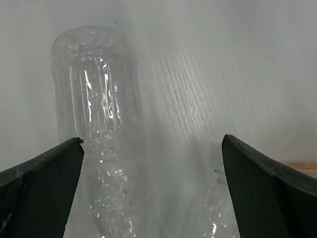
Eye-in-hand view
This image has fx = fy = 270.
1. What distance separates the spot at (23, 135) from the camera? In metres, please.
0.24 metres
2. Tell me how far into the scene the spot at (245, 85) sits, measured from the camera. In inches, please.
9 inches
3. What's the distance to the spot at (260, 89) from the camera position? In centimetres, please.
23 centimetres
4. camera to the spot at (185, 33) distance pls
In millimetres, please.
240 millimetres
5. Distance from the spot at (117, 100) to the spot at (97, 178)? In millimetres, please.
70 millimetres
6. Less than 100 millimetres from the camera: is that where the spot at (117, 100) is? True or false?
False
